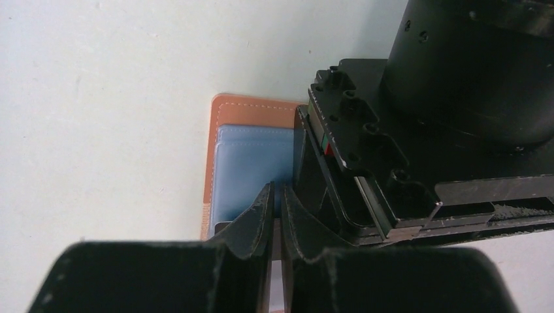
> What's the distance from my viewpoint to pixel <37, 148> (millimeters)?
118 millimeters.
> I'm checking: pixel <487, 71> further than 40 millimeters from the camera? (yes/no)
Yes.
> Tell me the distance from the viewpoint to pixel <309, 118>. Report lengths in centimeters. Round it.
12 centimeters.
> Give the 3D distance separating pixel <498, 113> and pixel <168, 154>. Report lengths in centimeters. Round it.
13 centimeters.
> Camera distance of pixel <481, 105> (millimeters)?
76 millimeters.
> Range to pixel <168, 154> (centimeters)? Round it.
14 centimeters.
